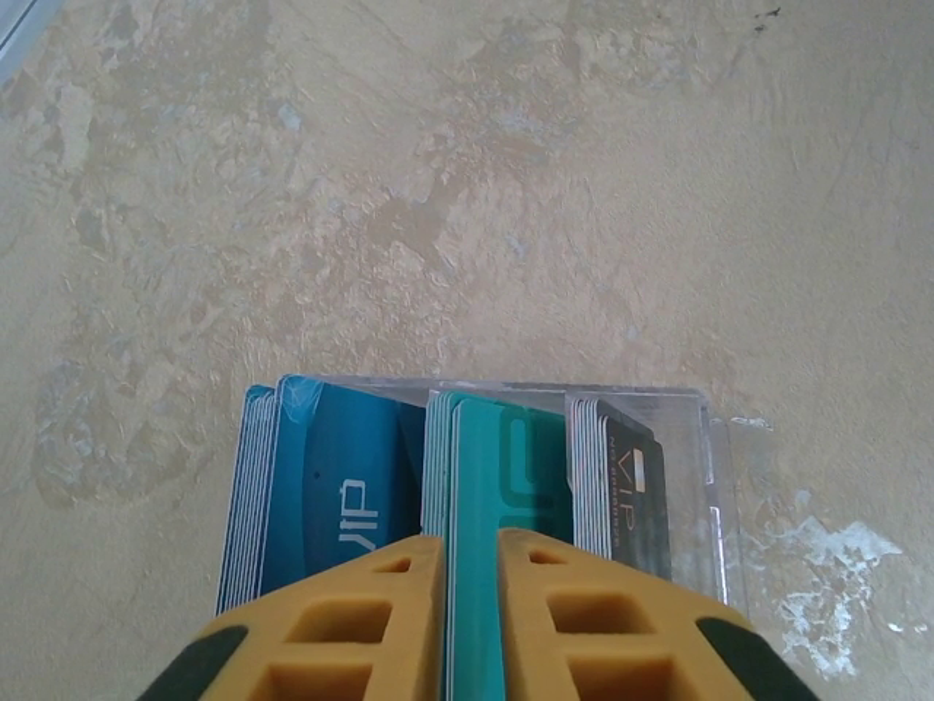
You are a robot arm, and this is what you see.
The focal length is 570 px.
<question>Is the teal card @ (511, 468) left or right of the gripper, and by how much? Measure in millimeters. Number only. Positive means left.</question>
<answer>-11</answer>
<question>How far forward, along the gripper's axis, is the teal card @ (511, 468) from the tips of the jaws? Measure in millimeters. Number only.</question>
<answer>43</answer>
